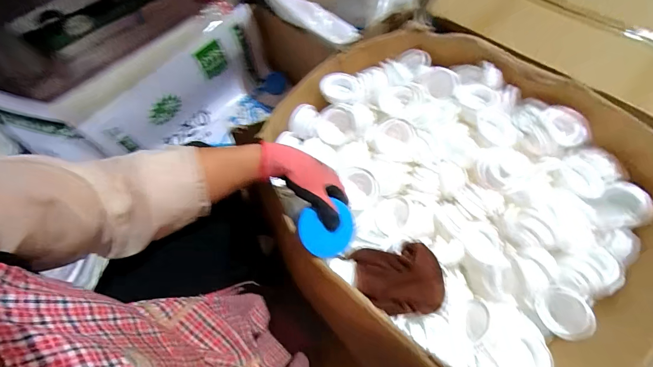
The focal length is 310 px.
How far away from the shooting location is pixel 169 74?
0.813 metres

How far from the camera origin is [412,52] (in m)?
0.689

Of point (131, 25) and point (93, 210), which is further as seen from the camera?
point (131, 25)

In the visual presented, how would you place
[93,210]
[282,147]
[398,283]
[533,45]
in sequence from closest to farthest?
[93,210]
[282,147]
[398,283]
[533,45]

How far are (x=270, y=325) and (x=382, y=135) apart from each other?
51.2cm

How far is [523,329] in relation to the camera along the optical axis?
508 millimetres

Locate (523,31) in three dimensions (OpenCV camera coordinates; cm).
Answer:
(52.6, -40.7, 84.0)

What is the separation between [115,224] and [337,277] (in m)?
0.279

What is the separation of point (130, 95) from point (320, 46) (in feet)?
1.680

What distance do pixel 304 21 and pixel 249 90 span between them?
33.4 centimetres

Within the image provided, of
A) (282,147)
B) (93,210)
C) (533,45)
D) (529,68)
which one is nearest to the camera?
(93,210)

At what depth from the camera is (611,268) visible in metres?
0.515

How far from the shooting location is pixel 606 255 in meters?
0.526

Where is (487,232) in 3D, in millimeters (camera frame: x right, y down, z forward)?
(296, 90, 578)

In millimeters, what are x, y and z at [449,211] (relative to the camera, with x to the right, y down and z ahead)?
(228, 52, 586)

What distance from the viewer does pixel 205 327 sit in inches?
16.85

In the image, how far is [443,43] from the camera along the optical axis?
0.665 meters

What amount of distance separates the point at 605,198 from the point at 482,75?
0.324 metres

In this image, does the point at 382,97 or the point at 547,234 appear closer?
the point at 547,234

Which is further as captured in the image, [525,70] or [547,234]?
[525,70]

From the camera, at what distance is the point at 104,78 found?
79.2 cm

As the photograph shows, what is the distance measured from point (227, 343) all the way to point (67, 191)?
0.271 m

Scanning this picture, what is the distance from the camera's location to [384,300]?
1.548 ft
